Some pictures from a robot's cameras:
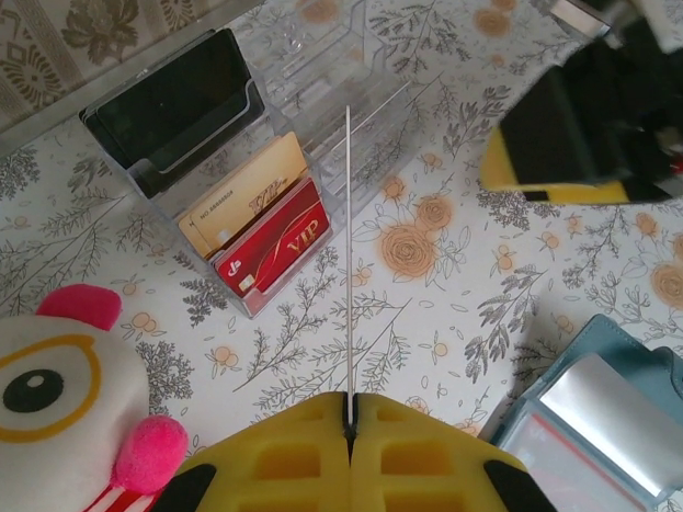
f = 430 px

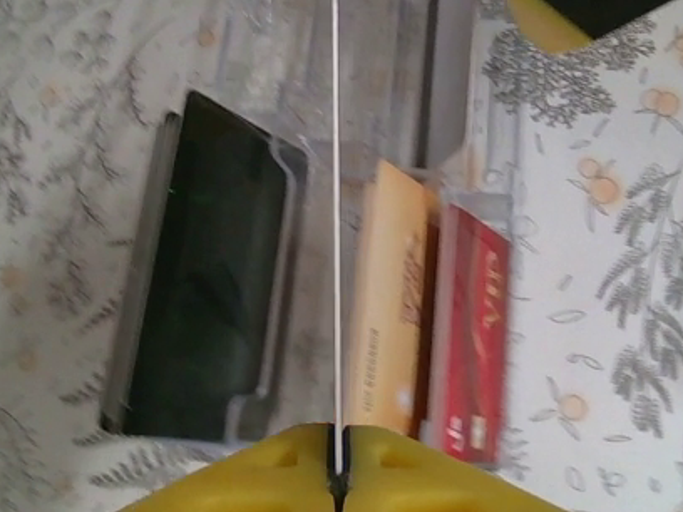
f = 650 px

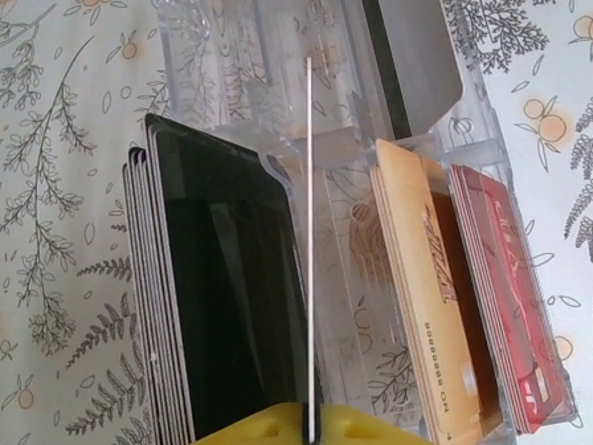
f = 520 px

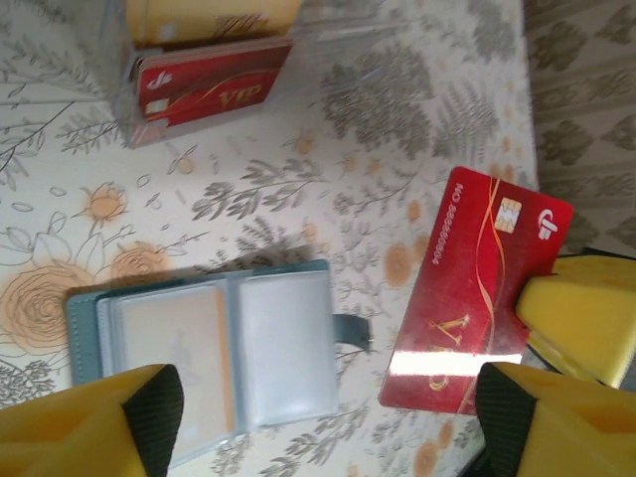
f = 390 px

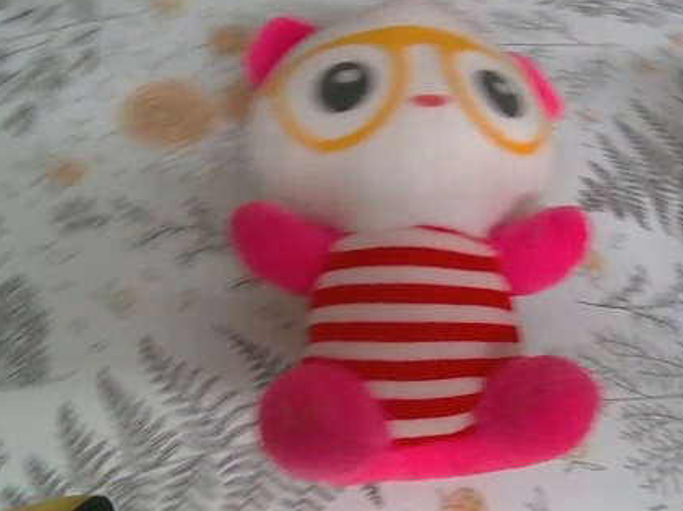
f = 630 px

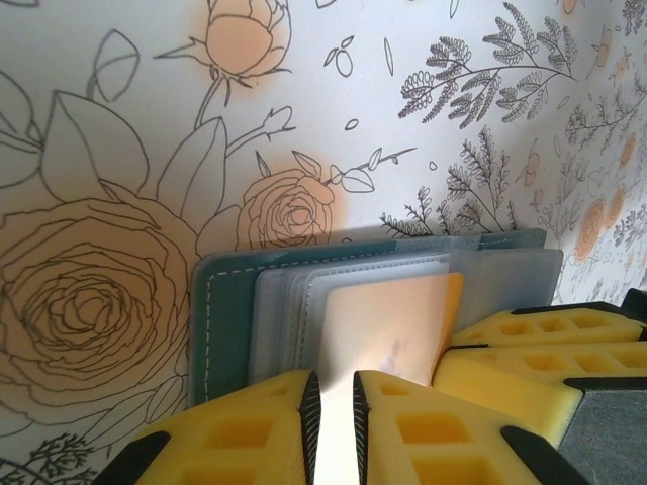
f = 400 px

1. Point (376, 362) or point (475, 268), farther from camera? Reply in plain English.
Comparing point (376, 362) with point (475, 268), the object at greater depth is point (475, 268).
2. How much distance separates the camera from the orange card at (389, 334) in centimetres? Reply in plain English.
In camera coordinates, the orange card at (389, 334) has a depth of 11.2 centimeters.
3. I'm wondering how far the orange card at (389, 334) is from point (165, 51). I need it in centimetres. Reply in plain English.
In the real scene, point (165, 51) and the orange card at (389, 334) are separated by 8.7 centimeters, point to point.
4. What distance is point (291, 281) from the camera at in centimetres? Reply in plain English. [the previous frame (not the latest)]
From where the picture was taken, point (291, 281) is about 22.8 centimeters away.
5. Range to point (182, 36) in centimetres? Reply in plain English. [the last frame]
By my estimate, point (182, 36) is 6.5 centimeters from the camera.
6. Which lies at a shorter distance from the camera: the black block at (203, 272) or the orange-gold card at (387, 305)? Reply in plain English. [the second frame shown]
Looking at the black block at (203, 272) and the orange-gold card at (387, 305), what sits nearer the lens is the black block.
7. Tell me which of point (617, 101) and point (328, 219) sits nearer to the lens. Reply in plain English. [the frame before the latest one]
Of point (328, 219) and point (617, 101), the one nearer the lens is point (328, 219).
